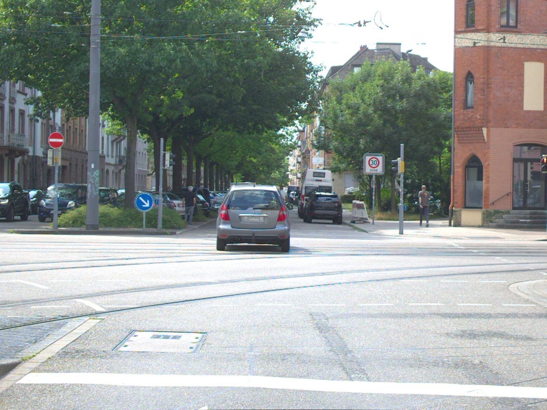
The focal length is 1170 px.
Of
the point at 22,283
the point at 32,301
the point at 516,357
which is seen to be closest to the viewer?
the point at 516,357

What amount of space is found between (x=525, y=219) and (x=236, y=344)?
39.0 m

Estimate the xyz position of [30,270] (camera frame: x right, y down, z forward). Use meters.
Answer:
(-4.11, 1.10, 19.88)

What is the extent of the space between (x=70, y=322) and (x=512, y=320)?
5.31 metres

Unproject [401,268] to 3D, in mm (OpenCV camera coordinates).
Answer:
(2432, 1201, 22207)

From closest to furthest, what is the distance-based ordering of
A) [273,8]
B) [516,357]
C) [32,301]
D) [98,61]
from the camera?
[516,357], [32,301], [98,61], [273,8]

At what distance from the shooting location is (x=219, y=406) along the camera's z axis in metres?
8.06

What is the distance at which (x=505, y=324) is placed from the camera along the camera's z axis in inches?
540

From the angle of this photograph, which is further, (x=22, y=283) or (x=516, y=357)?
(x=22, y=283)

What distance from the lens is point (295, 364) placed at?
10.0 meters

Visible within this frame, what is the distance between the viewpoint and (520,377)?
9.84 meters

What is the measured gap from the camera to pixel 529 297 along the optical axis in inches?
686

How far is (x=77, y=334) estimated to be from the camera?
458 inches

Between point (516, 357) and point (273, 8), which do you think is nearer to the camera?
point (516, 357)

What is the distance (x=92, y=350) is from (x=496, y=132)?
40.4 meters

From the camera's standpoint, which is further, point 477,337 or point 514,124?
point 514,124

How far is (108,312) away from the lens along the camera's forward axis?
13.9 metres

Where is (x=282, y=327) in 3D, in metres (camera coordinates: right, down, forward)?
(0.10, 1.33, 12.79)

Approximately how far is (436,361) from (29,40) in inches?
1427

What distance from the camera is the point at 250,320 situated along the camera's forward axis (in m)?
13.3

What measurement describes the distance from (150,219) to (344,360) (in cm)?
3607

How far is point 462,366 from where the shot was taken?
10.3 meters

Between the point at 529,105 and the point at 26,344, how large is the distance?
41.2 meters
